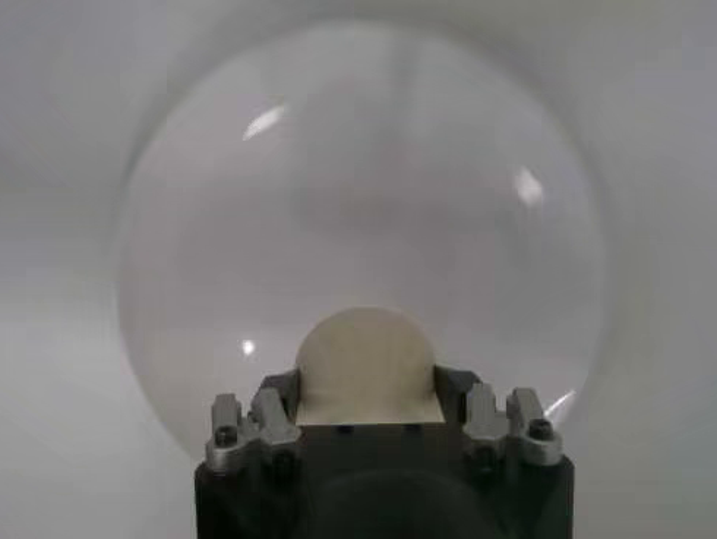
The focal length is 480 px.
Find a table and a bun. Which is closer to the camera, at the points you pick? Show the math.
Table: at (32, 295), depth ≈ 32.2 cm
Bun: at (365, 362), depth ≈ 23.0 cm
Comparison: 23.0 < 32.2
Answer: bun
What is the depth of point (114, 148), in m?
0.323
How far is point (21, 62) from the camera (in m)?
0.318
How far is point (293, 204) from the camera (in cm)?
32.5
